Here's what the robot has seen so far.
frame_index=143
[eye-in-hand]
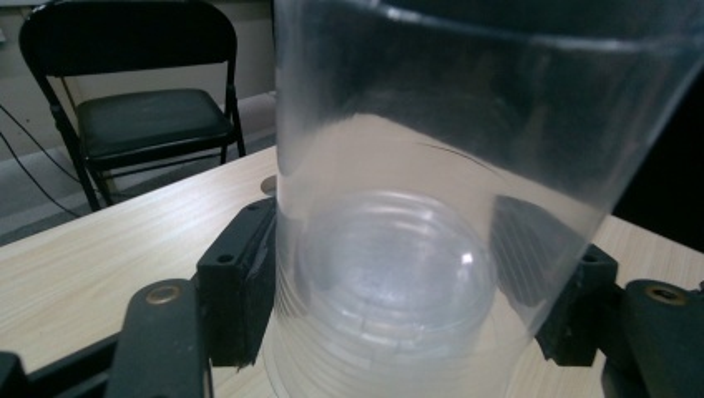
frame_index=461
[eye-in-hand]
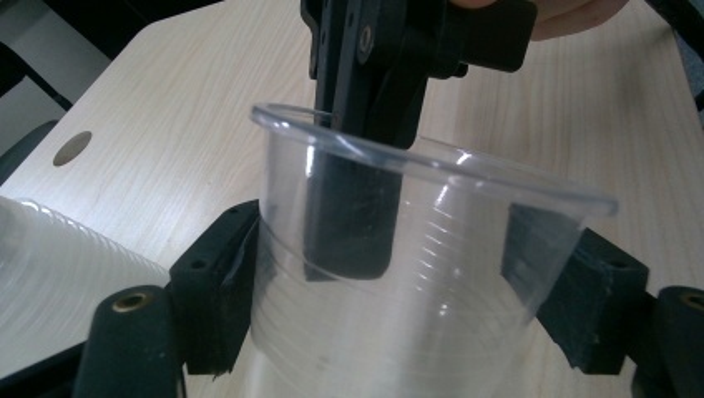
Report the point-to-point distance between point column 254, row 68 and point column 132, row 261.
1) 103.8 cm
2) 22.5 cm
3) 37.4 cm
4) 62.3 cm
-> 2
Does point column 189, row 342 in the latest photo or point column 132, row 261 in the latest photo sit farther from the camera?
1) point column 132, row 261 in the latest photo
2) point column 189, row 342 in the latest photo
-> 1
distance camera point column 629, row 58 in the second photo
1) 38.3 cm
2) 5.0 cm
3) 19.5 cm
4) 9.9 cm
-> 3
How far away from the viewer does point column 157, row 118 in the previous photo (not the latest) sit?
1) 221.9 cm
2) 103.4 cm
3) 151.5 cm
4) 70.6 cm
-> 2
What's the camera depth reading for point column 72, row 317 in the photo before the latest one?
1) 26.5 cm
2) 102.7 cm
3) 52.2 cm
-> 1
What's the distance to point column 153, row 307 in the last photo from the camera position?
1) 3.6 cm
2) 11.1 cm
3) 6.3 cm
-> 3
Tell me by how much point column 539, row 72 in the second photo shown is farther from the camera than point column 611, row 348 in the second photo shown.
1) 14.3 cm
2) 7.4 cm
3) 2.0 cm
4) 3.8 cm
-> 1
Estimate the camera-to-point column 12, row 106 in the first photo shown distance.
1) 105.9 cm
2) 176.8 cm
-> 1
